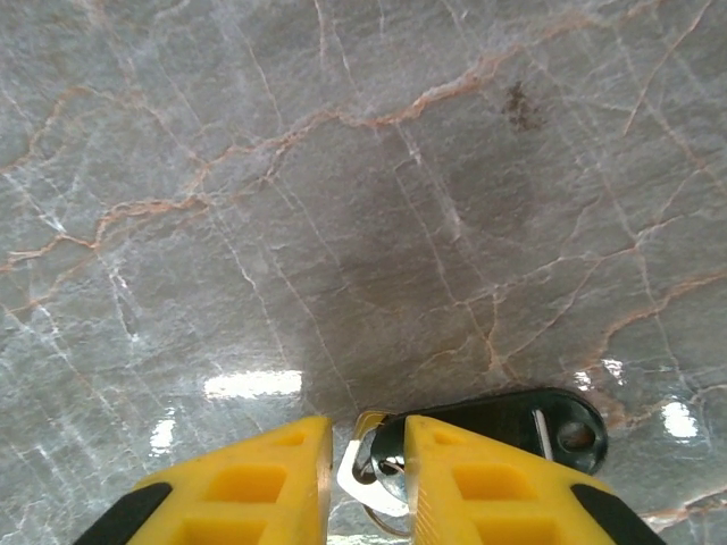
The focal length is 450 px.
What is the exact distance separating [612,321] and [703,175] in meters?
0.030

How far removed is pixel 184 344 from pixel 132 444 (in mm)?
34

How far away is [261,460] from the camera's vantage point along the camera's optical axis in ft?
0.232

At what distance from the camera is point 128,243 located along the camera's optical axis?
0.099 meters

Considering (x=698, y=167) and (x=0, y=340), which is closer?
(x=698, y=167)

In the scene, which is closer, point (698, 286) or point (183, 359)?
point (698, 286)

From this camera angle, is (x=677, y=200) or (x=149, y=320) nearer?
(x=677, y=200)

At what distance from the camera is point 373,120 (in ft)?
0.275

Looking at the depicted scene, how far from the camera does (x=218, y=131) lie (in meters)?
0.090

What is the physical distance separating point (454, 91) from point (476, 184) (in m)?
0.017

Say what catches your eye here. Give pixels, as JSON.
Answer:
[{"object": "small metal ring", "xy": [354, 487]}]

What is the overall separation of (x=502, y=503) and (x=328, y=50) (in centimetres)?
8.0

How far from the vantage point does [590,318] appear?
0.085m

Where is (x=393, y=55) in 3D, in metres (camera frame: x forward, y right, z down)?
(0.081, 0.005, -0.039)

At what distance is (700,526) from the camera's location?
0.091 m

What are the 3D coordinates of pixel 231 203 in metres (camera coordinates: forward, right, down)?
(0.093, -0.029, -0.014)

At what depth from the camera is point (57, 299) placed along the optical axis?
107mm

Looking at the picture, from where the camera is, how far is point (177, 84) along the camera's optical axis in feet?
0.292
